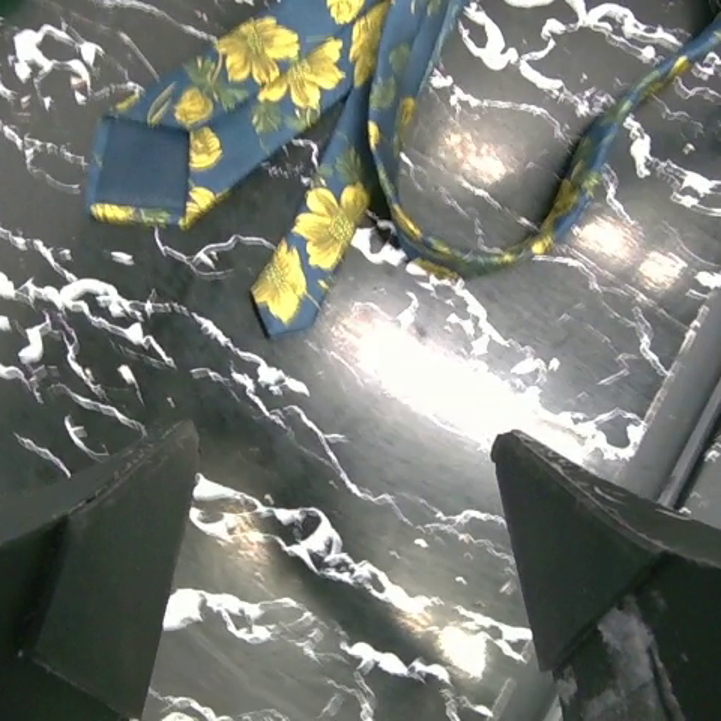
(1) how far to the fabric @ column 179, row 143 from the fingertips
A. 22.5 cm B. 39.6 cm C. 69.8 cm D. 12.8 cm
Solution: A
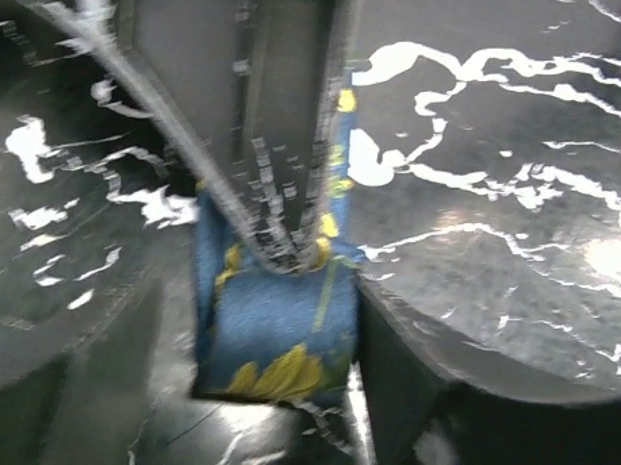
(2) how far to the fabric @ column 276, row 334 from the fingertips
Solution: 2.1 cm
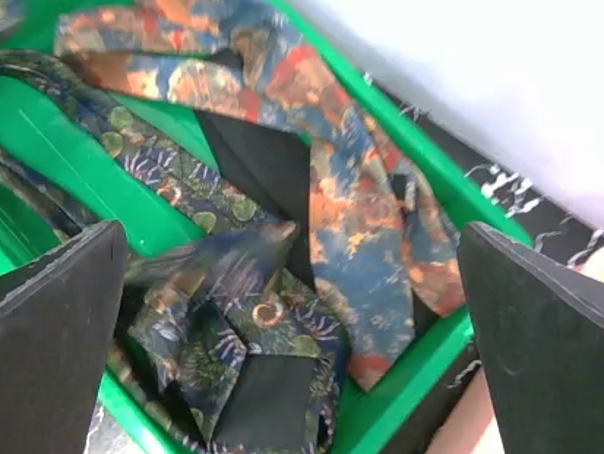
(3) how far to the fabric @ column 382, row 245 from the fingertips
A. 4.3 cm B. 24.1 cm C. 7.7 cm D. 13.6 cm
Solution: B
